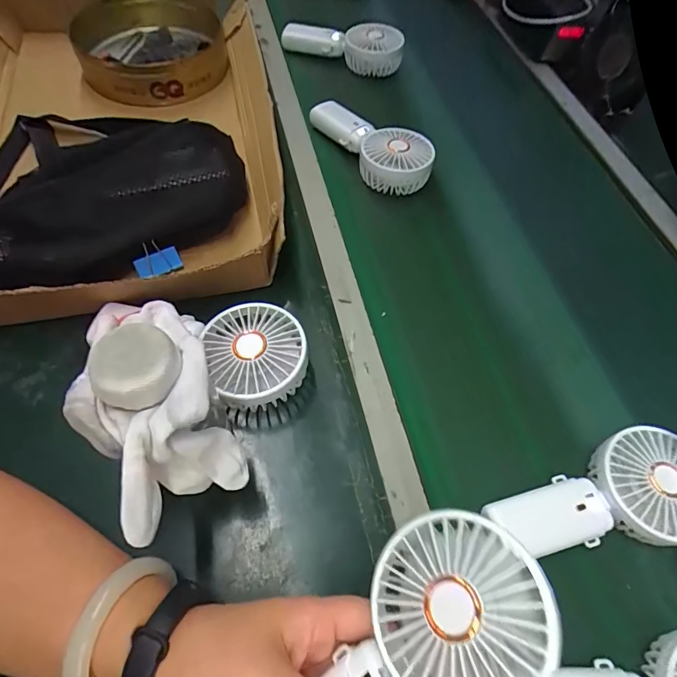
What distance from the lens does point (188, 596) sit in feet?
0.794

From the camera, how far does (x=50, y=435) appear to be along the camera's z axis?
13.82 inches

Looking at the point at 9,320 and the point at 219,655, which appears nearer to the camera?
the point at 219,655

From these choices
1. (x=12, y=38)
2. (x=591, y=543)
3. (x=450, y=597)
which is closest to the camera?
(x=450, y=597)

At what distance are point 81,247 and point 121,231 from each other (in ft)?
0.119

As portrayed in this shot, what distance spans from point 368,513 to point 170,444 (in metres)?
0.172

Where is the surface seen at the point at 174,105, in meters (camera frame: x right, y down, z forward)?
(-0.213, -0.302, 0.557)

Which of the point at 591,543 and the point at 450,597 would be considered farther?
the point at 591,543

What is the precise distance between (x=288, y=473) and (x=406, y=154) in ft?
1.269

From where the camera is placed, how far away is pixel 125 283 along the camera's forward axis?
35.4cm

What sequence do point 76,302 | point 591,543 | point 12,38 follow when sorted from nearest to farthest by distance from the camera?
point 591,543 → point 76,302 → point 12,38

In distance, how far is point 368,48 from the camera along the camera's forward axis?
62.3 centimetres

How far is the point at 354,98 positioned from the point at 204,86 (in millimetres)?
255

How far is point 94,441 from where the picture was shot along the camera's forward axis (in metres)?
0.225

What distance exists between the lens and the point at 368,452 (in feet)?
1.157

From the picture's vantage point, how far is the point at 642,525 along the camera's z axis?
32.1 cm

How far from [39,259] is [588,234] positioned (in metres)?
0.586

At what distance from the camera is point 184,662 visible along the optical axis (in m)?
0.210

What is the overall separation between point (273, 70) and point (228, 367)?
26.99 inches

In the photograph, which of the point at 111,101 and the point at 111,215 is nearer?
the point at 111,215

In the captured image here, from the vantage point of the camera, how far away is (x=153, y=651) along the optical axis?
220mm

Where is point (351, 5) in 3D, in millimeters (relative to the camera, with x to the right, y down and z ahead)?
(25, -639, 824)

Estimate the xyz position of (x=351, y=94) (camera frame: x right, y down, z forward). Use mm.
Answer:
(21, -401, 706)
